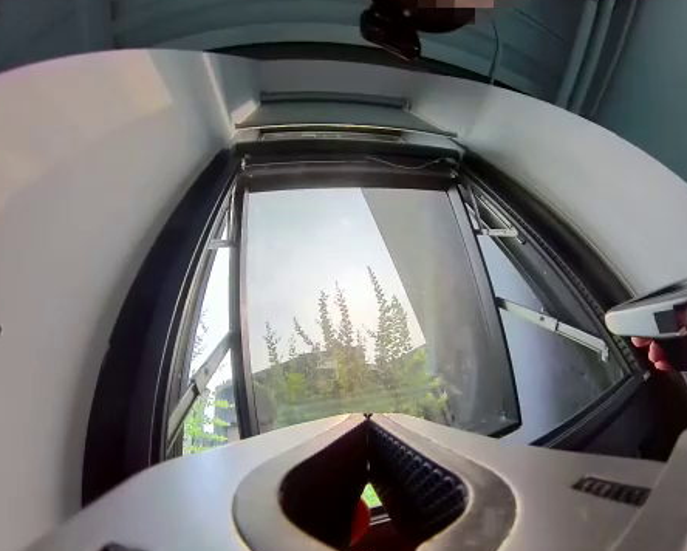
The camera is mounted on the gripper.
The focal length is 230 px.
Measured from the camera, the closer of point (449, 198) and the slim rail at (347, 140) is the slim rail at (347, 140).
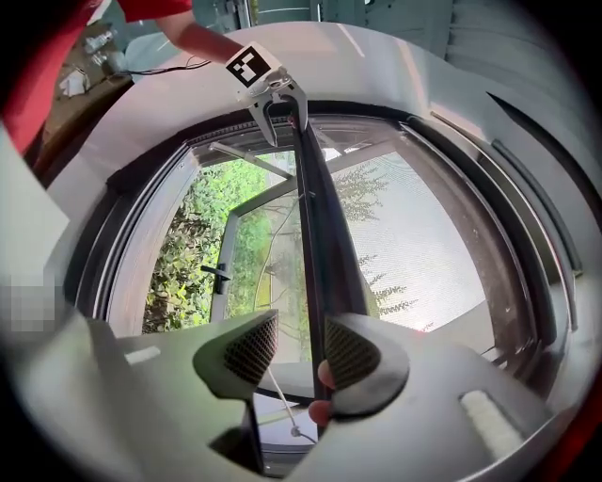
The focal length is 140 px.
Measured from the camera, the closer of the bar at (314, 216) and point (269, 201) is the bar at (314, 216).
